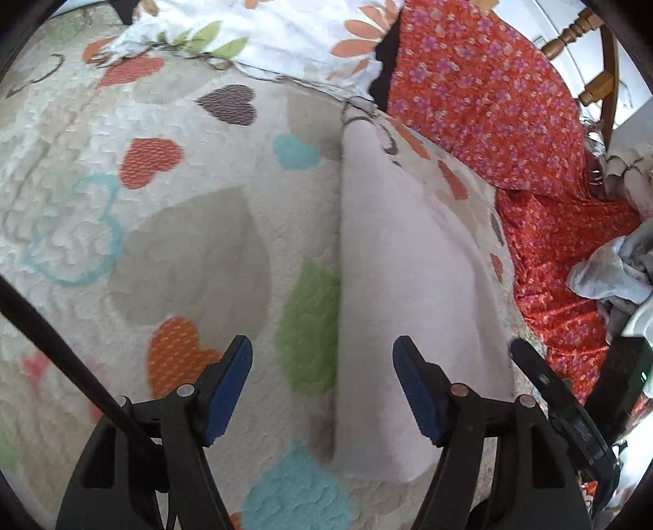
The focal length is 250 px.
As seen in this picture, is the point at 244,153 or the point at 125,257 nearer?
the point at 125,257

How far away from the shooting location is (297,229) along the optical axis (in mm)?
202

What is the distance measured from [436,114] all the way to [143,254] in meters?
0.55

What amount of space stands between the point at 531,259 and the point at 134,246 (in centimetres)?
72.3

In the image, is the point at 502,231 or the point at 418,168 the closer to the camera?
the point at 418,168

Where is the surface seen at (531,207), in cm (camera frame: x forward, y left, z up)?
(47.1, -55.1, 16.8)

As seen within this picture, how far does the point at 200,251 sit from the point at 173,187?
6.2 centimetres

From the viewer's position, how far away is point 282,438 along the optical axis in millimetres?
135

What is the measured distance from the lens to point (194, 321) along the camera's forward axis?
0.14 meters

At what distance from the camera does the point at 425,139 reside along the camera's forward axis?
43.0 cm

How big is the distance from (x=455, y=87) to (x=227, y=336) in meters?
0.54

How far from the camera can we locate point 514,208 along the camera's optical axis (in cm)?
49.3

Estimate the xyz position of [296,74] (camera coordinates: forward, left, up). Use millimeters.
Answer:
(265, 37, 272)

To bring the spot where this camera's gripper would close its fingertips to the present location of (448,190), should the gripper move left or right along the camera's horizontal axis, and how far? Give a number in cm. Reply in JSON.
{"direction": "right", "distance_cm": 21.4}

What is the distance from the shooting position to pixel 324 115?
27.9cm

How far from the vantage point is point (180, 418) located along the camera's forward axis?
2.13 inches

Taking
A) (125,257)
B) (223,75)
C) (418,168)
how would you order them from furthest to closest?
(418,168) > (223,75) > (125,257)

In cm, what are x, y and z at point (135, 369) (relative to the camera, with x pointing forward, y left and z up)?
(10.9, 11.2, -5.8)

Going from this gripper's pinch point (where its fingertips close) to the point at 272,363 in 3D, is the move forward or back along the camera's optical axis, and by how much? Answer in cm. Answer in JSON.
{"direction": "forward", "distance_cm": 2.3}

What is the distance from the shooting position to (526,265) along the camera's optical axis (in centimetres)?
45.0

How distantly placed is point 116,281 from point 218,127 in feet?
0.56

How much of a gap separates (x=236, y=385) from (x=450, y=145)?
2.007ft

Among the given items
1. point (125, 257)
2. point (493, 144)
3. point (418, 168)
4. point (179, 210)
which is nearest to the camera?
point (125, 257)

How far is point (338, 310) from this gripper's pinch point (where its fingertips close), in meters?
0.06

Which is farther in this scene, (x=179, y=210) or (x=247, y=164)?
(x=247, y=164)

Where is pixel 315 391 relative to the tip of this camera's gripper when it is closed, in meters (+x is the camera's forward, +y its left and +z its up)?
(0.028, 0.005, -0.048)

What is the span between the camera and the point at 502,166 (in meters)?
0.49
